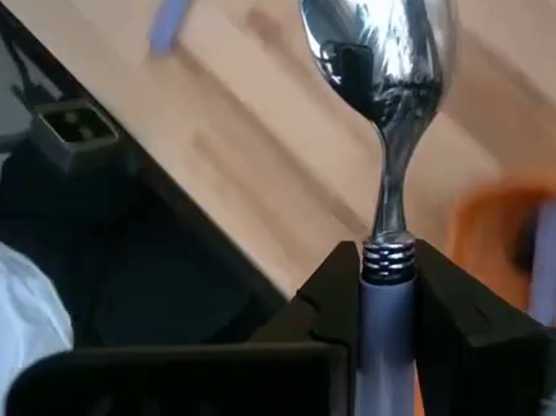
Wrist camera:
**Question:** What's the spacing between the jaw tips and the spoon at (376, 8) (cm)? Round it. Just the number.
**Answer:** 6

